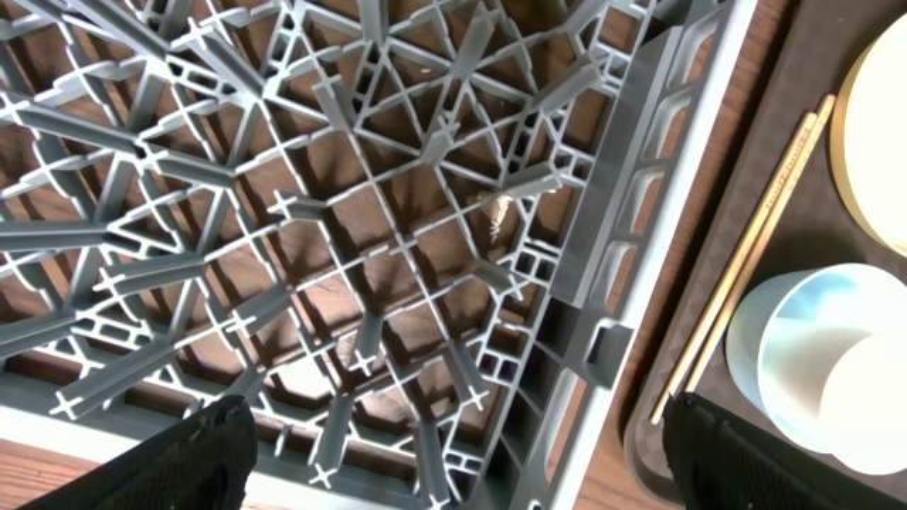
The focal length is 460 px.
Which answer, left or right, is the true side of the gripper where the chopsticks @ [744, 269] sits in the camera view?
right
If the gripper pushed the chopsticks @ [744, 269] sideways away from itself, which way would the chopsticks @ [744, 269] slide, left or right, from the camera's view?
right
